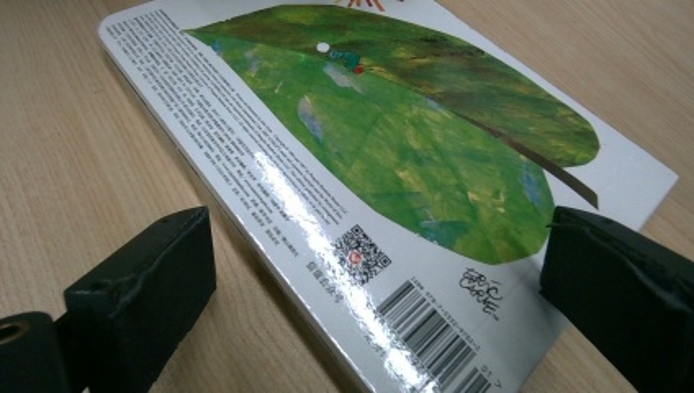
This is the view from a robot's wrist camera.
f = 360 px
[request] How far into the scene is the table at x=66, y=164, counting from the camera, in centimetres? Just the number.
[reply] 11.6
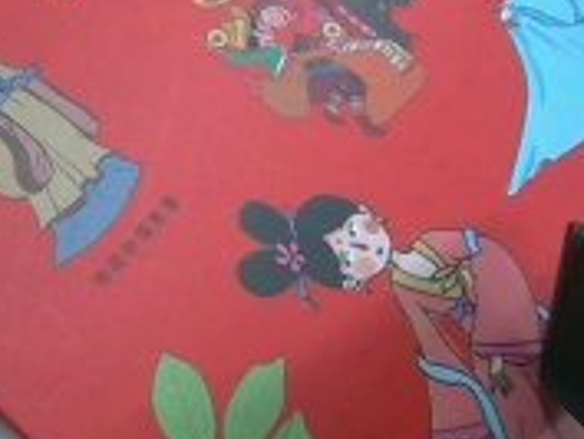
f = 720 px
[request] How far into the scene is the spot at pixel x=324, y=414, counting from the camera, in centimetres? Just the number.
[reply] 9.0
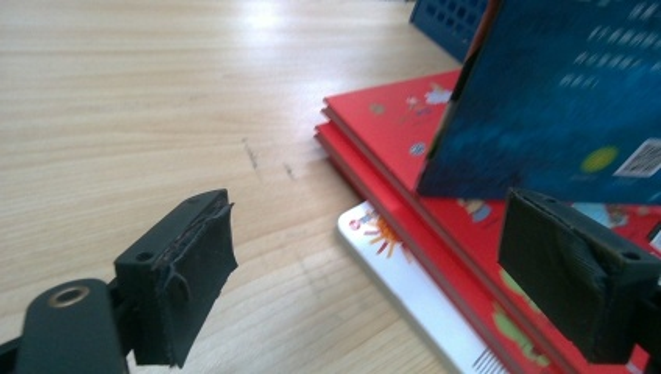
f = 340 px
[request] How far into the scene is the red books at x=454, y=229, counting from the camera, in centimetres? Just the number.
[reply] 18.7
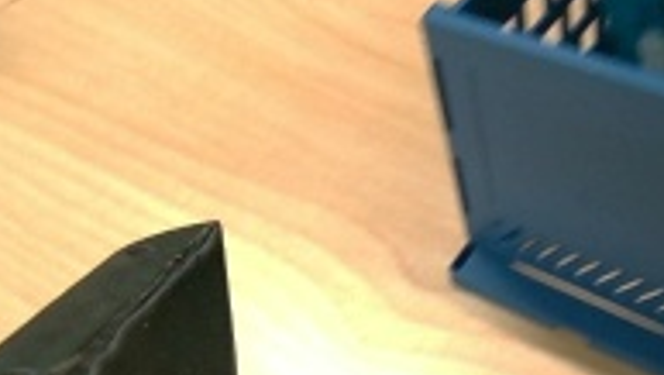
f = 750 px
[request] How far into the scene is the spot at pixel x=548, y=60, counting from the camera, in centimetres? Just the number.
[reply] 15.5
